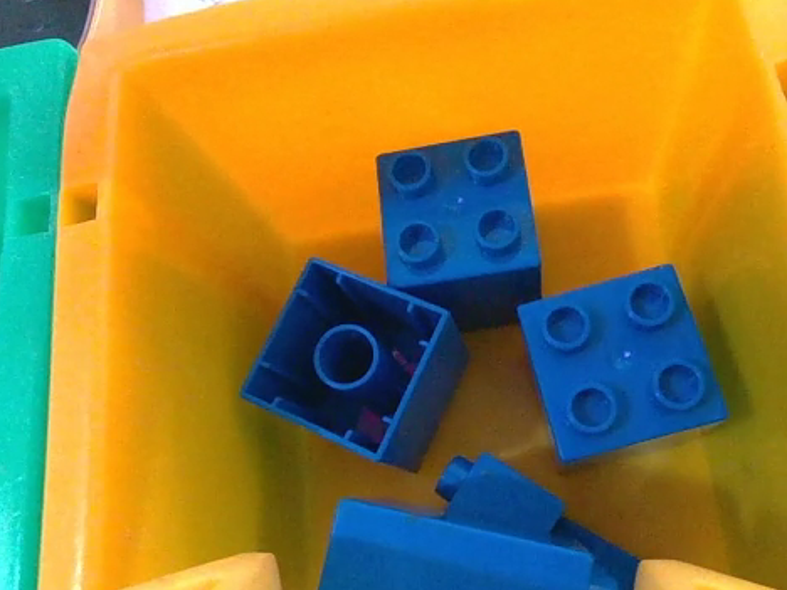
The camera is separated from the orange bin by 4.7 inches.
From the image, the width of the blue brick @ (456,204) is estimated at 1.2 inches.
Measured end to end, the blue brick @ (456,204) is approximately 1.7 inches.
